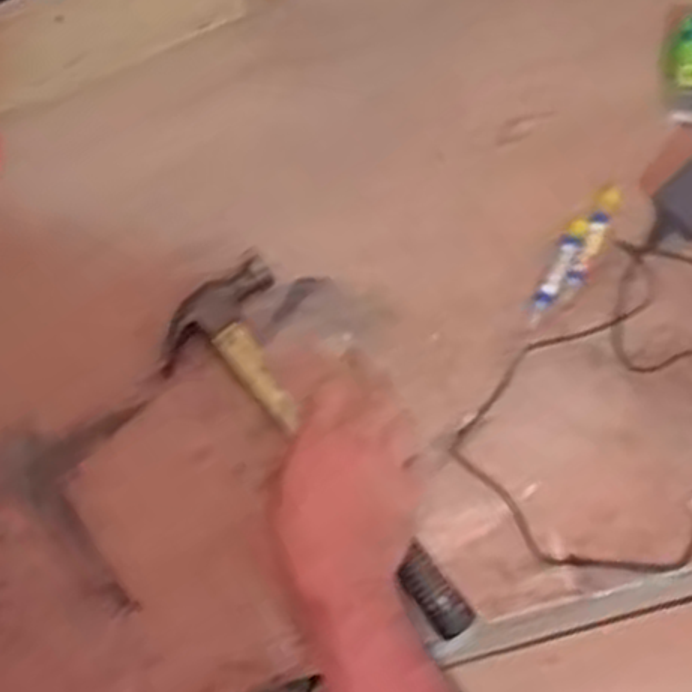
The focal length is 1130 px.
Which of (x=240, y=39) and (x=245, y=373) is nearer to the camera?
(x=245, y=373)

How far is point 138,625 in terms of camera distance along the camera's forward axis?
2.490ft

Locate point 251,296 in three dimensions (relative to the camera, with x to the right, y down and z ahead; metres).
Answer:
(-0.069, -0.036, 0.827)

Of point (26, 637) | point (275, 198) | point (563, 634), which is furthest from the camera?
point (563, 634)

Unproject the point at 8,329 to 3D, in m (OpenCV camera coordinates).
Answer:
(-0.250, -0.012, 0.828)

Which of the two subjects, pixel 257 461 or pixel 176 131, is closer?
pixel 257 461

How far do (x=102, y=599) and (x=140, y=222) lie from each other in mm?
283

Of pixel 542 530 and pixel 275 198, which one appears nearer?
pixel 542 530

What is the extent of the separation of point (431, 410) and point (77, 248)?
293mm

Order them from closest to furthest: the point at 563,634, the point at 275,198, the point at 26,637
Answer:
the point at 26,637 < the point at 275,198 < the point at 563,634

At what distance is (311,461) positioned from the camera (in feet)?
2.293

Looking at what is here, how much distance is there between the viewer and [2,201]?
2.798ft

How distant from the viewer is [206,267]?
0.853 metres

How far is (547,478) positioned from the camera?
79.7cm

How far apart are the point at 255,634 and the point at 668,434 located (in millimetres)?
316

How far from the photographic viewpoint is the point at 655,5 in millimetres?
916

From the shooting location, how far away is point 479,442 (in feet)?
2.641

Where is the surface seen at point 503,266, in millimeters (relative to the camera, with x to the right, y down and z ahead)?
(117, -59, 846)

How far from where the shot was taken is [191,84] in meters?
0.886

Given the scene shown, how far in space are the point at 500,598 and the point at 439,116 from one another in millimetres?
368

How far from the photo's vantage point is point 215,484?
0.789m

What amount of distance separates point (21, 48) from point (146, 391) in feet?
0.883

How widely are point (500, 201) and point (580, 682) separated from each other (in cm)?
83.2
